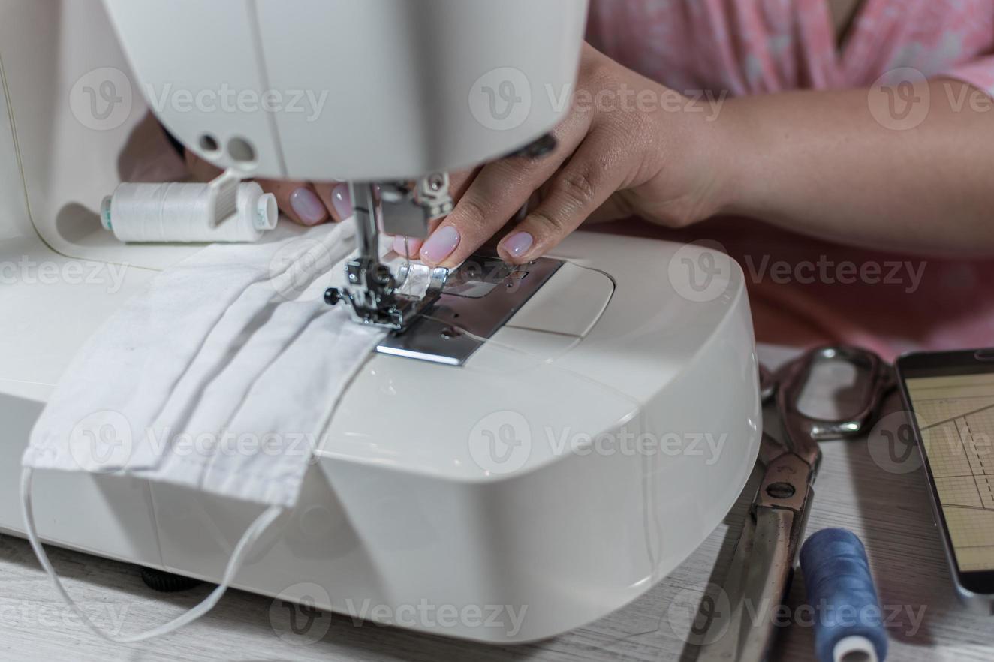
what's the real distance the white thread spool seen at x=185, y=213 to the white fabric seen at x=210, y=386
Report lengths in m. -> ~0.106 m
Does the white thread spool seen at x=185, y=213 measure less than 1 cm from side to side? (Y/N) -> N
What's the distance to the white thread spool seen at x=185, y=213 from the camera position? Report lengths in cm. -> ~53.4 cm
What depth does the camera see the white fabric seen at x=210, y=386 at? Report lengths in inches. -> ~17.6 in
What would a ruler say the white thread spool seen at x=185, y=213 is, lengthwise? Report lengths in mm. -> ~63 mm
